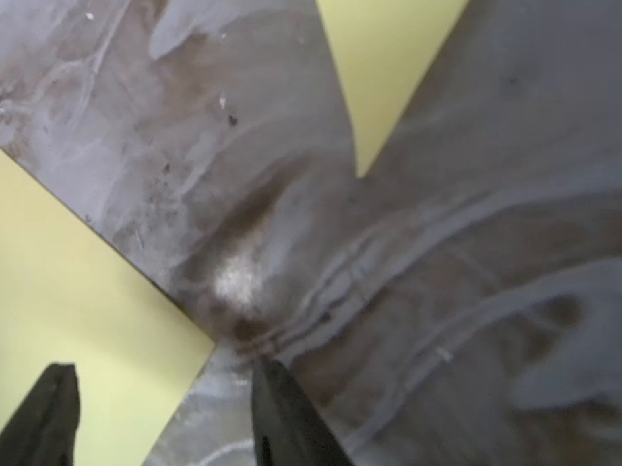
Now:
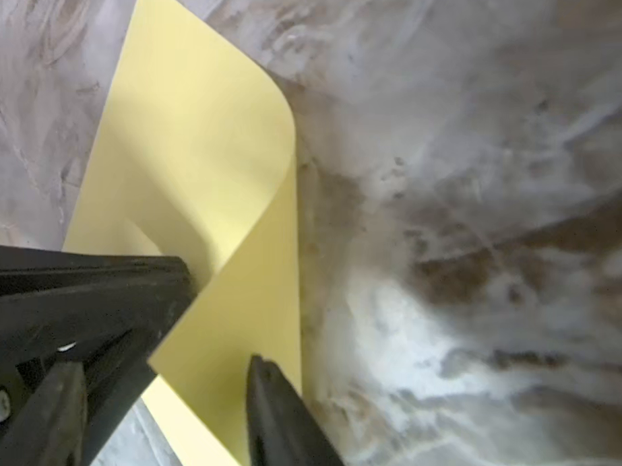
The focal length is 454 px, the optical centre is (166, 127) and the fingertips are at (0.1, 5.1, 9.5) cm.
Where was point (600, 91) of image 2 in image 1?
[196, 157]
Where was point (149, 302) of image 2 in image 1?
out of view
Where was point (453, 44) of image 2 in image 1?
[110, 119]
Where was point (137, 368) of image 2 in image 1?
out of view
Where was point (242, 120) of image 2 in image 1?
out of view
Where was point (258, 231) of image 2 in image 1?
out of view
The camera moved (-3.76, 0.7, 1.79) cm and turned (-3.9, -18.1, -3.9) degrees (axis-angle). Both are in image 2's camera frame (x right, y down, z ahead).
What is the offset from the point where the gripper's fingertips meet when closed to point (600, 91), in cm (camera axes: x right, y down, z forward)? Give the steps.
In image 1: (196, 157)
Lens distortion: small
With the camera's turn undone = (196, 157) rotated by (3.9, 18.1, 3.9) degrees = (347, 134)
Disparity in x = 347 - 600 = -253 px
Pixels from centre = 347 - 166 = 181 px
Depth = (focal length * move right - pixels from centre * move ahead) / disparity = (454 * (-3.76) - 181 * 1.79) / (-253) = (-1707.04 - 323.99) / (-253) = -2031.03 / (-253) = 8.0 cm
Right of the camera = (x - centre x) * depth / focal length = (600 - 166) * 8.0 / 454 = 7.6 cm
Down from the camera = (y - centre y) * depth / focal length = (91 - 127) * 8.0 / 454 = -0.6 cm
From the fingertips = (right, down, depth) - fingertips = (7.6, -0.6, 8.0) - (0.1, 5.1, 9.5) = (7.5, -5.7, -1.5) cm
Between the fingers? no
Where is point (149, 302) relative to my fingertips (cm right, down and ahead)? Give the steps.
In image 1: out of view, so can't triangulate
Depth by eye: about 14.2 cm
Right of the camera: about -0.5 cm
Down from the camera: about 5.1 cm
From the fingertips = (right, down, depth) - fingertips = (-0.5, 5.1, 14.2) - (0.1, 5.1, 9.5) = (-0.6, 0.0, 4.7) cm
Between the fingers? no
